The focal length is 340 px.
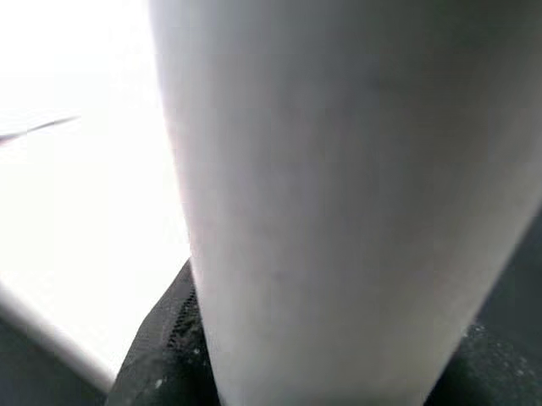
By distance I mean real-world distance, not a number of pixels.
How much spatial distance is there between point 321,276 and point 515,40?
0.119ft

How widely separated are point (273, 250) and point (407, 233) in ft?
0.061

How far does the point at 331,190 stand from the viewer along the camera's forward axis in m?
0.043

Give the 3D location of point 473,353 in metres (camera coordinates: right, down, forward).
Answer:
(0.036, 0.028, 0.060)

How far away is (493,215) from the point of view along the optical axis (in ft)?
0.155

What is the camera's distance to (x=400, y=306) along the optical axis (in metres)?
0.052

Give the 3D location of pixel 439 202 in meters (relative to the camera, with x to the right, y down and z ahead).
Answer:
(0.022, 0.001, 0.044)

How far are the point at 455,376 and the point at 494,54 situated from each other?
0.177 ft

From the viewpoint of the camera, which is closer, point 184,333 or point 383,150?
point 383,150

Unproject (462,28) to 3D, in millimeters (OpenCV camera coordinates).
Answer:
(20, -17, 34)

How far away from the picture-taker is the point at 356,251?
4.7 cm

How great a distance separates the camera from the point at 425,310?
2.13 inches

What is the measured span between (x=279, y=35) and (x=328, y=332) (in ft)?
0.145

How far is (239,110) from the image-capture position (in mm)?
42

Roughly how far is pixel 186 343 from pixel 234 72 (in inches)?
1.84

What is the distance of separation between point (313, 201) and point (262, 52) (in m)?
0.019

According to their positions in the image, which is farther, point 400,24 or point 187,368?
point 187,368

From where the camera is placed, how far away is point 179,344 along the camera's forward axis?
0.060 meters

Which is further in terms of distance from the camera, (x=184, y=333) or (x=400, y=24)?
(x=184, y=333)

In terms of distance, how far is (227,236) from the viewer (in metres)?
0.051

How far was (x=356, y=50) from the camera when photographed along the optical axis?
1.45 inches
